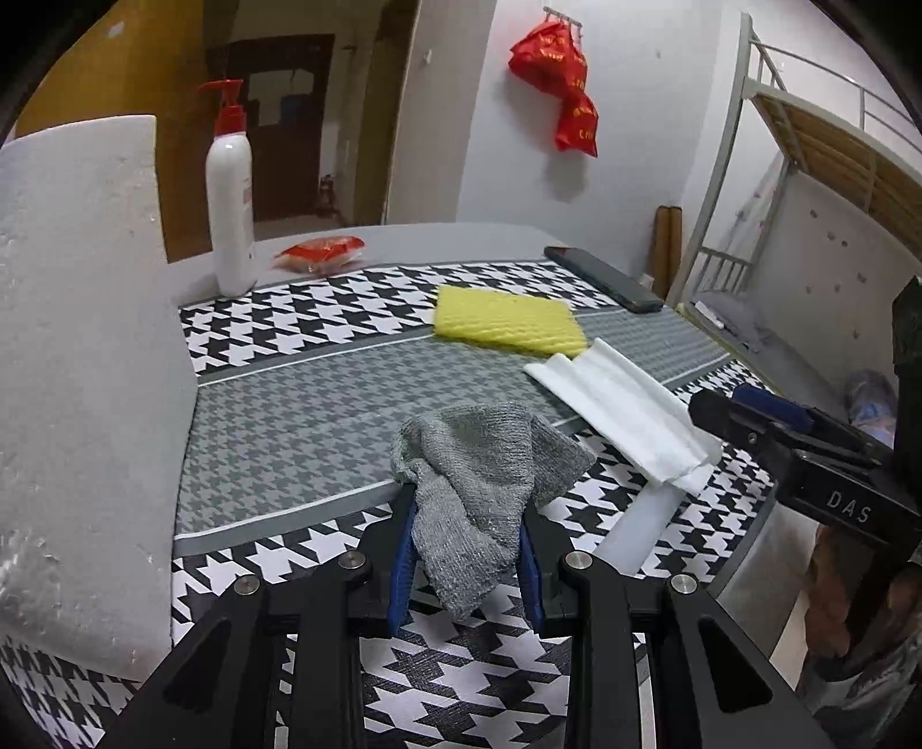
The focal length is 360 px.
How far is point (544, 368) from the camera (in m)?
0.23
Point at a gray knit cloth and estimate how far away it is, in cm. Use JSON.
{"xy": [475, 464], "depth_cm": 11.1}
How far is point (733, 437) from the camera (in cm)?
12.1
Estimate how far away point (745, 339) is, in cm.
108.6
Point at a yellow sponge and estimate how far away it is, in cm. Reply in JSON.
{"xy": [475, 316], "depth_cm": 24.9}
